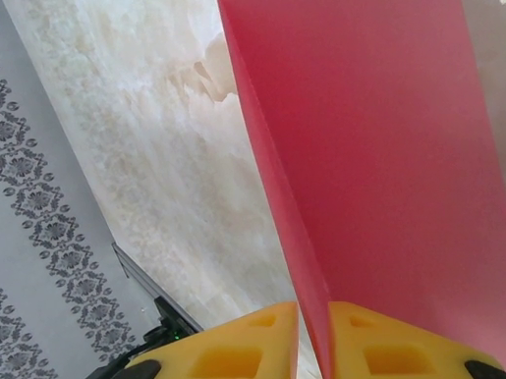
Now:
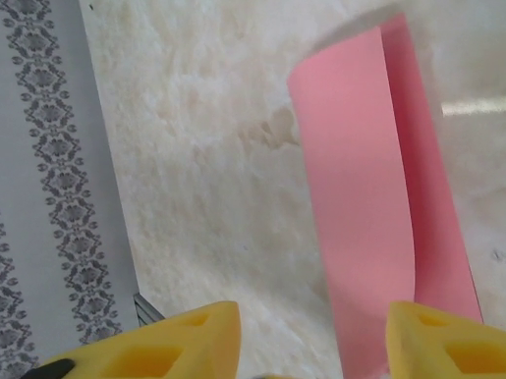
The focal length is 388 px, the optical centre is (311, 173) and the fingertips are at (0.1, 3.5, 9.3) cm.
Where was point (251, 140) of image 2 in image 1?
[186, 88]
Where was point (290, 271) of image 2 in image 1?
[261, 256]
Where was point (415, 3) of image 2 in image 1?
out of view
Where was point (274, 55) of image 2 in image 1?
out of view
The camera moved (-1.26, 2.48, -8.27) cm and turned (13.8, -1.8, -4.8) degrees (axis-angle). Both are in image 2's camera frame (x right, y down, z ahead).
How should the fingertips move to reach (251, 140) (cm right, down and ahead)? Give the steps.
In image 1: (186, 88)
Lens distortion: small
Corrected for the turn = (186, 88) rotated by (-13.8, 1.8, 4.8) degrees = (206, 174)
Parallax in x = 206 - 251 = -45 px
Pixels from centre = 206 - 311 = -105 px
Depth = (focal length * move right - pixels from centre * move ahead) / parallax = (388 * (-1.26) - (-105) * (-8.27)) / (-45) = (-488.88 - 868.35) / (-45) = -1357.23 / (-45) = 30.2 cm
Right of the camera = (x - centre x) * depth / focal length = (251 - 311) * 30.2 / 388 = -4.7 cm
Down from the camera = (y - centre y) * depth / focal length = (140 - 173) * 30.2 / 388 = -2.6 cm
Offset = (right, down, depth) - fingertips = (-4.7, -2.6, 30.2) - (0.1, 3.5, 9.3) = (-4.8, -6.1, 20.9) cm
Between the fingers? no
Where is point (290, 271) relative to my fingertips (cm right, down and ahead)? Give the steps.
In image 1: (261, 256)
Lens distortion: small
Corrected for the turn = (261, 256) rotated by (-13.8, 1.8, 4.8) degrees = (258, 356)
Parallax in y = 356 - 271 = 85 px
Pixels from centre = 356 - 173 = 183 px
Depth = (focal length * move down - pixels from centre * move ahead) / parallax = (388 * 2.48 - 183 * (-8.27)) / 85 = (962.24 - (-1513.41)) / 85 = 2475.65 / 85 = 29.1 cm
Right of the camera = (x - centre x) * depth / focal length = (290 - 311) * 29.1 / 388 = -1.6 cm
Down from the camera = (y - centre y) * depth / focal length = (271 - 173) * 29.1 / 388 = 7.4 cm
Offset = (right, down, depth) - fingertips = (-1.6, 7.4, 29.1) - (0.1, 3.5, 9.3) = (-1.7, 3.9, 19.8) cm
Between the fingers? no
